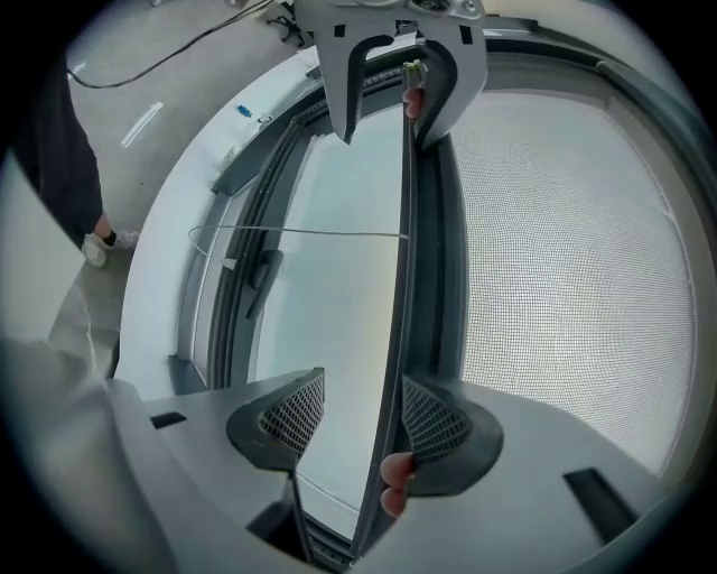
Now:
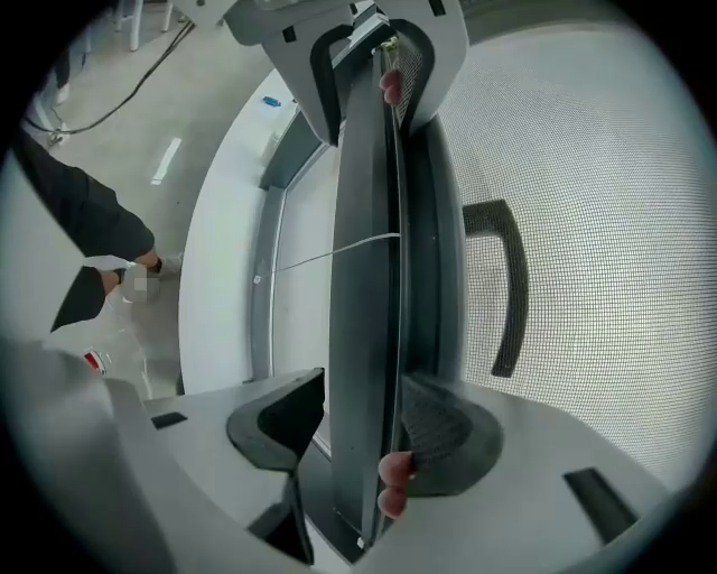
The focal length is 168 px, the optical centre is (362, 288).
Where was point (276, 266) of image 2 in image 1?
[210, 260]
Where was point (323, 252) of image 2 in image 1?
hidden
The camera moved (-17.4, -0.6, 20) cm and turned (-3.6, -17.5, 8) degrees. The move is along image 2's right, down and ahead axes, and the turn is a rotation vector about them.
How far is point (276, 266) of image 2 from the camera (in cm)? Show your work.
In image 1: (210, 260)
Lens distortion: too large to triangulate
Depth ≈ 65.7 cm
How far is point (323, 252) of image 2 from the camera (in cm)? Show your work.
In image 1: hidden, so can't triangulate
Depth ≈ 43.2 cm
